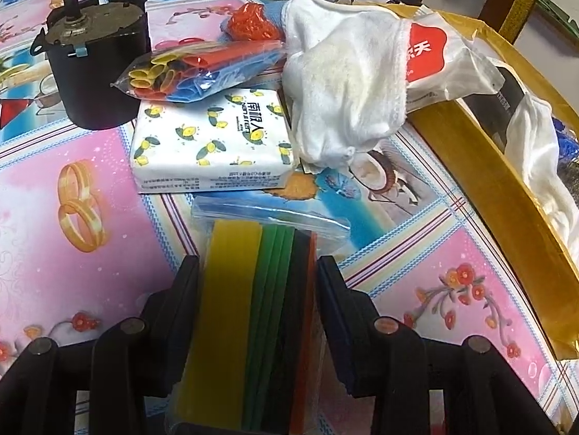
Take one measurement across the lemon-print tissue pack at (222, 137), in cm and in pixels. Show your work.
Real span ≈ 7.3 cm
Edges: (131, 142), (289, 135)
Span in pixels = √((289 - 131)² + (142 - 135)²) = 158 px
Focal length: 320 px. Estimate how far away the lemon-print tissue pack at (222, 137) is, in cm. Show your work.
Distance from the camera = focal length · real span / span in pixels = 320 · 7.3 / 158 = 14.8 cm
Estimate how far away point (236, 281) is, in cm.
10.8
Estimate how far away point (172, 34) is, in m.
0.240
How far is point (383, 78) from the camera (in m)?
0.134
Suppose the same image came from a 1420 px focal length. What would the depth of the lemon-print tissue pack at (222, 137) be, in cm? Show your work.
Distance from the camera = focal length · real span / span in pixels = 1420 · 7.3 / 158 = 65.6 cm
